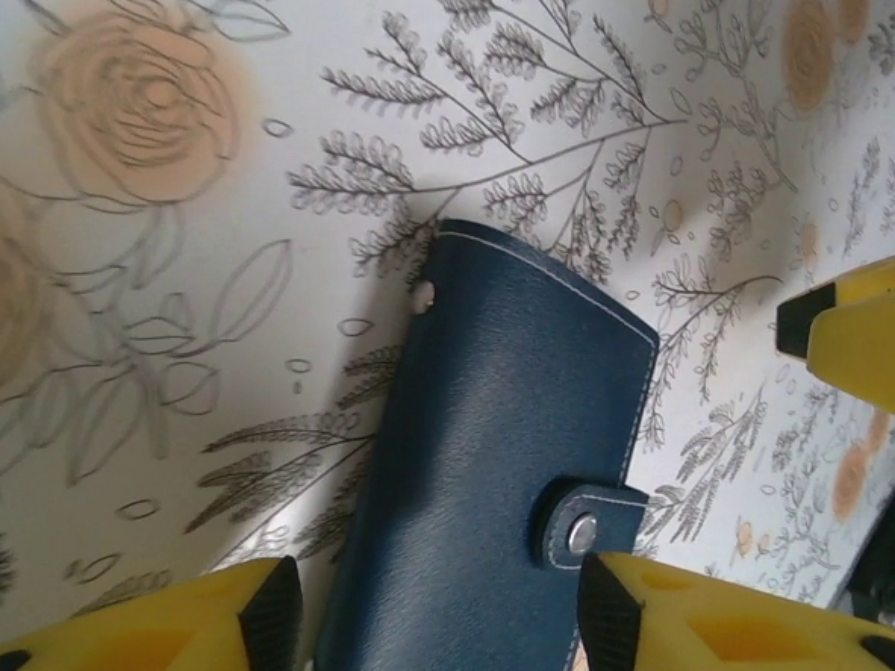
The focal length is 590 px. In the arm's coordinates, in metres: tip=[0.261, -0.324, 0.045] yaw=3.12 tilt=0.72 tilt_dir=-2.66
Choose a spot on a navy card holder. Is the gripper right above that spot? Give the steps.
Navy card holder: at (502, 455)
Going straight down, the gripper lands at: (387, 546)
Gap right in the image ≈ 0.026 m
Gap up in the image ≈ 0.013 m
Image right, in the arm's axes = (cos(yaw), sin(yaw)) = (cos(3.12), sin(3.12)) = (-1.000, 0.022)
Image up, in the arm's axes = (-sin(yaw), cos(yaw)) = (-0.022, -1.000)
Move = gap right * image right + gap up * image up = 0.026 * (-1.000, 0.022) + 0.013 * (-0.022, -1.000) = (-0.026, -0.012) m
Target = tip + move = (0.261, -0.324) + (-0.026, -0.012) = (0.235, -0.336) m
Distance to move = sqrt((-0.026)^2 + (-0.012)^2) = 0.029 m
Lined up (within 0.02 m)? 0.029 >= 0.02, so no
